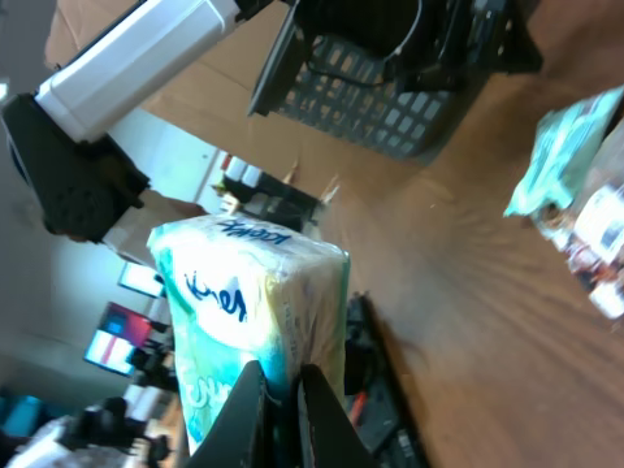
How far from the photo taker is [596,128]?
0.361m

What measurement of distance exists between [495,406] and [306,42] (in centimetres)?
43.3

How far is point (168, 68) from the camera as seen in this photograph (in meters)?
0.356

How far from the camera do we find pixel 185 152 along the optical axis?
153.20 inches

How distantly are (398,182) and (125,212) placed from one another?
0.481m

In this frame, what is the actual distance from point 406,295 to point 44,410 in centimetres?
492.5

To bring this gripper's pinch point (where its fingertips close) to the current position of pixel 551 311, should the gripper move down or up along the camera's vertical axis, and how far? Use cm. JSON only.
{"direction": "down", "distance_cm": 2.9}

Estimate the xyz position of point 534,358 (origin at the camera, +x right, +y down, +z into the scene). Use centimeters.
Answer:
(18.1, 10.1, 34.7)

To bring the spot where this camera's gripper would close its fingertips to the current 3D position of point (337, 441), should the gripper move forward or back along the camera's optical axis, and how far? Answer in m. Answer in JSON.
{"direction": "back", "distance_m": 0.033}

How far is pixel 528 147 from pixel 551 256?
0.148m

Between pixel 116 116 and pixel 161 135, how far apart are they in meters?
3.738

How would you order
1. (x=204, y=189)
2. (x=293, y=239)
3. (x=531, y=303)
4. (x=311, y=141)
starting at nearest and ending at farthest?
1. (x=293, y=239)
2. (x=531, y=303)
3. (x=311, y=141)
4. (x=204, y=189)

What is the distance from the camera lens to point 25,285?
12.924 ft

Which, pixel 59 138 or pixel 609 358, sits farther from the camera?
pixel 59 138

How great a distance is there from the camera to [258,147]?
0.985 m

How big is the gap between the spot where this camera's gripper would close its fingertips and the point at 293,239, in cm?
3.9

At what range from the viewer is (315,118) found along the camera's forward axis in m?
0.589

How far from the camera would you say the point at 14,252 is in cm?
384.5

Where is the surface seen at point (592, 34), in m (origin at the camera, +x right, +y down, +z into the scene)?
(0.298, -0.213, 0.454)

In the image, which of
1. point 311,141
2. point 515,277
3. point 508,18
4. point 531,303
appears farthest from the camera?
point 311,141

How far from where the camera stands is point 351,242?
2.674 ft

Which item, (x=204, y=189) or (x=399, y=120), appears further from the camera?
(x=204, y=189)

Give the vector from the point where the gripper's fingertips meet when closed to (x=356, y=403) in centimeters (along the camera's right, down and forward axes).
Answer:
(5.8, 17.0, 41.5)

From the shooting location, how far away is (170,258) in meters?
0.121

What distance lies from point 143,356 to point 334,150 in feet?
4.611

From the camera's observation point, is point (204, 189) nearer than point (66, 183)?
No

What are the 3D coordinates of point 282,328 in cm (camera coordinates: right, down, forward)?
(-0.6, 2.0, 9.1)
